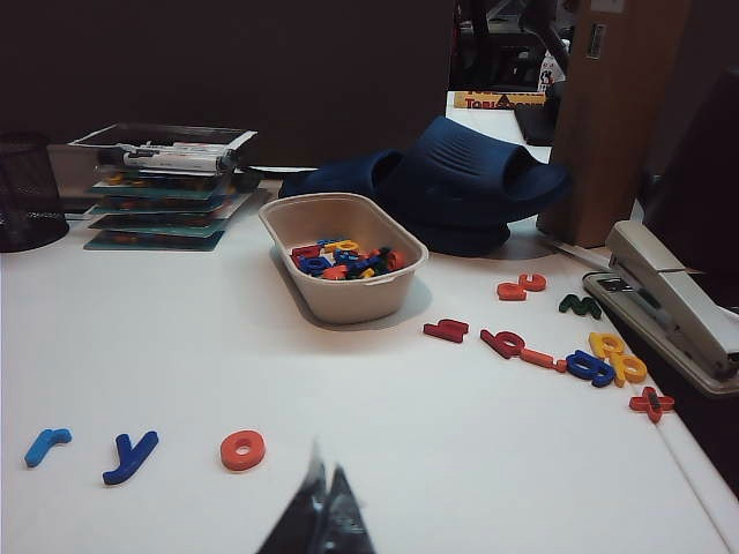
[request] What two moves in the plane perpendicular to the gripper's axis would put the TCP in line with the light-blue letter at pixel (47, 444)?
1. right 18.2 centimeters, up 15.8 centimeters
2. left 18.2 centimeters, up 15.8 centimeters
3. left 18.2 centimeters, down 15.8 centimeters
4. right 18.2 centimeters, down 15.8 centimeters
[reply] 3
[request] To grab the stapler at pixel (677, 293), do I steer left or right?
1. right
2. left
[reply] 1
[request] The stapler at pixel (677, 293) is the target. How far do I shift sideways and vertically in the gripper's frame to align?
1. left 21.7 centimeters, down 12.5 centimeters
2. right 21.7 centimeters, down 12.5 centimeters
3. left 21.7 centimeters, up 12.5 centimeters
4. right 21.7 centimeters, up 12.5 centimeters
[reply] 2
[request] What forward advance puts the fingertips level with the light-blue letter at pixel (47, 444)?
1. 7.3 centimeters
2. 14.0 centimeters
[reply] 2
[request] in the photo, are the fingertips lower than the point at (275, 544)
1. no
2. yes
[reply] 1
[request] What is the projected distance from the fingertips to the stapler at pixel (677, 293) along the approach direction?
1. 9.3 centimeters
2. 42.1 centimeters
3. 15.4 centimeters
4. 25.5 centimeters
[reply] 4
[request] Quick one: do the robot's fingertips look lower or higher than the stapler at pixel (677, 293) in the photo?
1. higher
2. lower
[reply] 2
